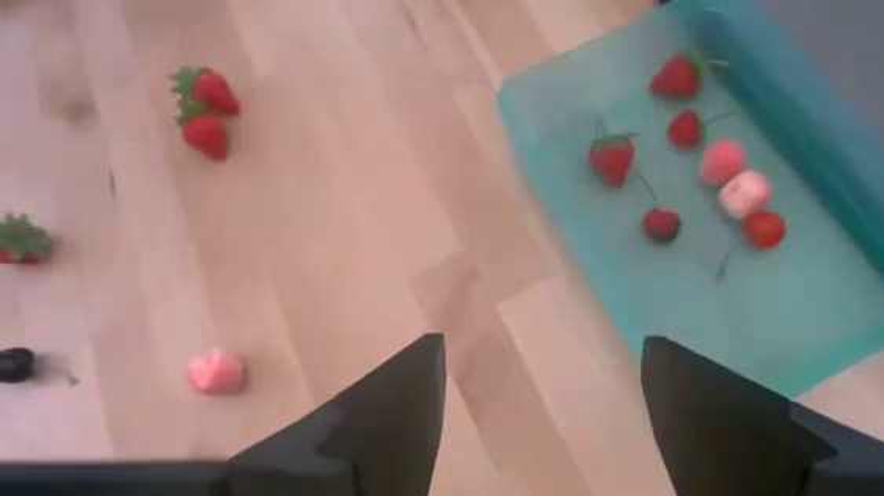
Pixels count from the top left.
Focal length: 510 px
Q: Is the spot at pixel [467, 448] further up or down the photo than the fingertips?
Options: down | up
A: down
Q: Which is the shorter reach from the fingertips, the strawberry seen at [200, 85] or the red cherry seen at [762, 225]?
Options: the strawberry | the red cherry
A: the red cherry
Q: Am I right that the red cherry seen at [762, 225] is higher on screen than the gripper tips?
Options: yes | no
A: yes
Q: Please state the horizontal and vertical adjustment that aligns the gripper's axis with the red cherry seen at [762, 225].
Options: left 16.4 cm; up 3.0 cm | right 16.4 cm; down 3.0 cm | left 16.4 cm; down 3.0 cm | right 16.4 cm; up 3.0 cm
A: right 16.4 cm; down 3.0 cm
